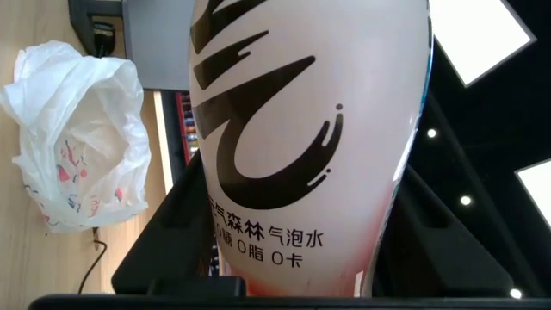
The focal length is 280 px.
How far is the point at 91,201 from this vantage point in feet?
1.75

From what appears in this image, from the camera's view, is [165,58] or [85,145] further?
[165,58]

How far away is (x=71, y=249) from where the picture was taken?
475mm

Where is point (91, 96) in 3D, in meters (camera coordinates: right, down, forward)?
(-0.316, -0.103, 0.482)

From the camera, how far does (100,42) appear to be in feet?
3.09

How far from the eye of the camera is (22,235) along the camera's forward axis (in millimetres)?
324

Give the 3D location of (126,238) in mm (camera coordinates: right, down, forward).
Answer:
(-383, 215, 722)

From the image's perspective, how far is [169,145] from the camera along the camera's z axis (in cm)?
79.6

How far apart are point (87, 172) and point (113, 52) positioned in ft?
1.86

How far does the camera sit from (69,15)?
2.366ft

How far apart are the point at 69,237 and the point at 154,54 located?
1.903 feet

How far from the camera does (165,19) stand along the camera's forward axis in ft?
2.96

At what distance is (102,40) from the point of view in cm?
94.2

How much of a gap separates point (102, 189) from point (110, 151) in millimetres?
78

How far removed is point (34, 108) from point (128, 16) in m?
0.71

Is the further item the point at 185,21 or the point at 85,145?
the point at 185,21

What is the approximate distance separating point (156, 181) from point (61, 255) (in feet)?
1.29

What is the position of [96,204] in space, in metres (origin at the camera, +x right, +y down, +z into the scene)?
(-0.337, 0.093, 0.531)

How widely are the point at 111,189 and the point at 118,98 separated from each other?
185 millimetres

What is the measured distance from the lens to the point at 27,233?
0.33 m
